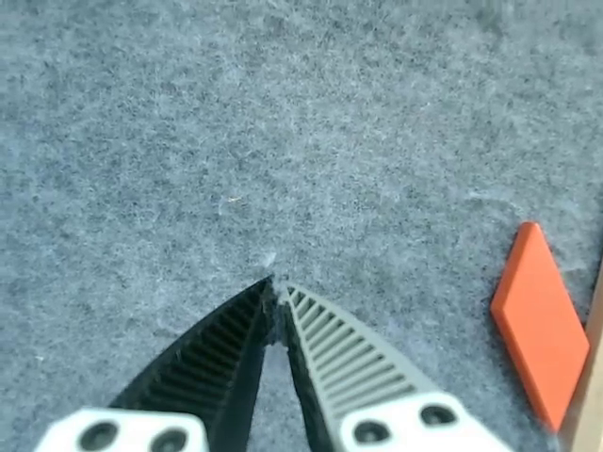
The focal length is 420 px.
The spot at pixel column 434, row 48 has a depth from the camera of 15.9 cm.
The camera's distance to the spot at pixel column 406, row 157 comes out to 15.8 cm.
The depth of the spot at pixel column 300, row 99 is 15.8 cm.
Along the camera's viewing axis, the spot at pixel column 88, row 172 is 15.6 cm out.
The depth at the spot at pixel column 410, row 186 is 15.7 cm.
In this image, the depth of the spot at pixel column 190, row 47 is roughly 15.8 cm.
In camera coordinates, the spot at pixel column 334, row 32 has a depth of 15.8 cm.
